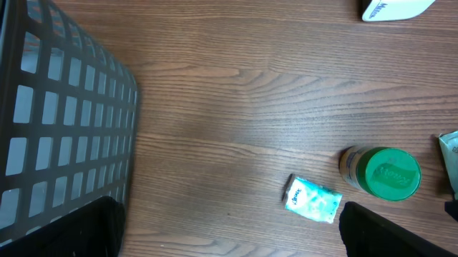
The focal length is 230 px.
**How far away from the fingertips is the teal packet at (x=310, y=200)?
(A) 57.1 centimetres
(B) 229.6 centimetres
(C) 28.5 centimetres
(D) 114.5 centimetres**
(C) 28.5 centimetres

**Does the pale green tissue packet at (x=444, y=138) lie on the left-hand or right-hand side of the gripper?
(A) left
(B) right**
(B) right

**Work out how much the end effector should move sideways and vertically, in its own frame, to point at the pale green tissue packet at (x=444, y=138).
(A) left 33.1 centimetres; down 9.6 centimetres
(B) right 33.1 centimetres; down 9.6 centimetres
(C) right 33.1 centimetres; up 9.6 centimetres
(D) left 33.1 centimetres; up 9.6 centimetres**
(B) right 33.1 centimetres; down 9.6 centimetres

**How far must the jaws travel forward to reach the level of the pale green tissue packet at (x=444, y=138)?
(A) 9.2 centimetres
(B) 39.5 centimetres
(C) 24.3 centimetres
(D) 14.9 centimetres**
(C) 24.3 centimetres

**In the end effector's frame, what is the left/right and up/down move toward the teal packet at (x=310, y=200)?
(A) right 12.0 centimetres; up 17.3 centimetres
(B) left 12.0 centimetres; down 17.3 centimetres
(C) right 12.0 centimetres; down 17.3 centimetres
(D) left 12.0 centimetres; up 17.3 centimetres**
(C) right 12.0 centimetres; down 17.3 centimetres

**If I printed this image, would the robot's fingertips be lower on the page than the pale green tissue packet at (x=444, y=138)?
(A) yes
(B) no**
(A) yes

